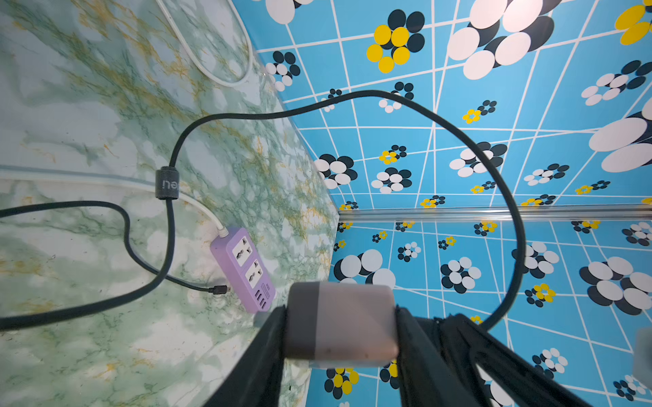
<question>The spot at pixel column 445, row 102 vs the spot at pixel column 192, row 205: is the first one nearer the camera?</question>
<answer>no</answer>
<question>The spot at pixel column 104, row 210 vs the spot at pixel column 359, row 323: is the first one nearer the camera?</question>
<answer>no</answer>
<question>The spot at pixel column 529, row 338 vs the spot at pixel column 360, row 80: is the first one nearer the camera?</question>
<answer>no</answer>
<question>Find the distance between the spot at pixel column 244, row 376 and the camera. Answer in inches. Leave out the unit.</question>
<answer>2.5</answer>
